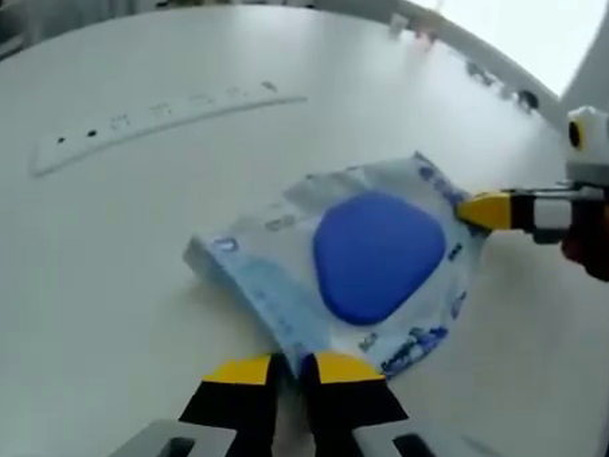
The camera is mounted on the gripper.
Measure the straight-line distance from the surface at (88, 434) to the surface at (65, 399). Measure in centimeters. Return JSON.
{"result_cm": 2.2}
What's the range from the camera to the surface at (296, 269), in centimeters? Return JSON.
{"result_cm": 15.6}
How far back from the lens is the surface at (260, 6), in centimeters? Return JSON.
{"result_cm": 66.8}
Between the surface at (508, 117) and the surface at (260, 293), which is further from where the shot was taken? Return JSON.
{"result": "surface at (508, 117)"}
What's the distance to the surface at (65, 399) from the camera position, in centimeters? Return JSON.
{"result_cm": 8.5}
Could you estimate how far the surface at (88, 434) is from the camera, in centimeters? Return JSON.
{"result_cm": 7.9}
